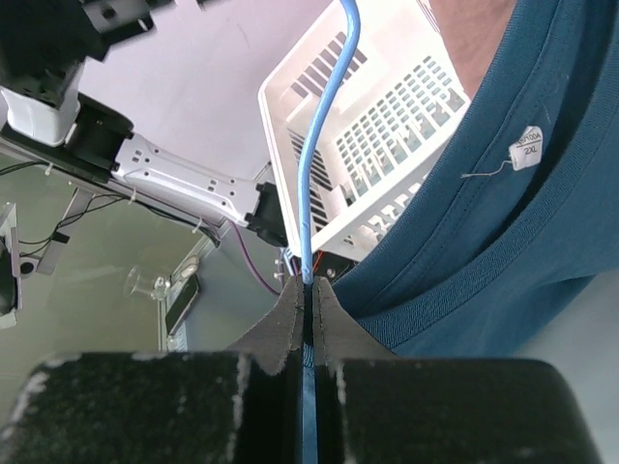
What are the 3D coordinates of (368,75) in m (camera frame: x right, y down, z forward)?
(0.097, -0.283, 0.673)

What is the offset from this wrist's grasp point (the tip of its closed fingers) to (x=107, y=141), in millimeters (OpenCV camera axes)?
(-267, -137, 338)

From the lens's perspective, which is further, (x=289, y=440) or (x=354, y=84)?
(x=354, y=84)

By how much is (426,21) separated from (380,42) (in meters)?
0.078

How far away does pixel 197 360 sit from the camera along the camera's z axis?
0.033 metres

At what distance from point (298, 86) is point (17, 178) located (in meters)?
0.612

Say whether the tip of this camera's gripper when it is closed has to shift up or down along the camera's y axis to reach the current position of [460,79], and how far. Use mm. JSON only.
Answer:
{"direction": "up", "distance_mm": 151}

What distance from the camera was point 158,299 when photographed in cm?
108.8

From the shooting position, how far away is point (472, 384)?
0.104ft

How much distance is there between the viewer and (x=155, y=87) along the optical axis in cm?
72.4

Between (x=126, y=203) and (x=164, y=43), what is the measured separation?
384mm

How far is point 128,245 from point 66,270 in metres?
0.169

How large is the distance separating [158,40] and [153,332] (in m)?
0.787

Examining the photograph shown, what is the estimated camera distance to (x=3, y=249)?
1.902 feet

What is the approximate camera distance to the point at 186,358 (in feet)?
0.110

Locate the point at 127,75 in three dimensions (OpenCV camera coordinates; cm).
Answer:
(-34.7, -29.4, 69.5)

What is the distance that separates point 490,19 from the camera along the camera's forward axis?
0.887 ft

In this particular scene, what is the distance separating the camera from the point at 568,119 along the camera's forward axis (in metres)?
0.163

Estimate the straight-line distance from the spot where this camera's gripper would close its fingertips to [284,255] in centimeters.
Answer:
55.3

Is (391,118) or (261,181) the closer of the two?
(391,118)

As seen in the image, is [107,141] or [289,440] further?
[107,141]

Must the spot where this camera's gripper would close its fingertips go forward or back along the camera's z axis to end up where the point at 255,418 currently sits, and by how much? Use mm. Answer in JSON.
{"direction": "back", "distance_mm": 110}

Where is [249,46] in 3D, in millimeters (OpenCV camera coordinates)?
(-125, -361, 723)

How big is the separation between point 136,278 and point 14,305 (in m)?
0.448

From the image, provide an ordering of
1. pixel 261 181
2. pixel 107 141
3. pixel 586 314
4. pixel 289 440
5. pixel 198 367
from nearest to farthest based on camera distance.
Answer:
pixel 198 367, pixel 289 440, pixel 586 314, pixel 107 141, pixel 261 181

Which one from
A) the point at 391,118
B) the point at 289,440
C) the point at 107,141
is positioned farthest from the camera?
the point at 391,118

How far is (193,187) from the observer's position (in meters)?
0.529
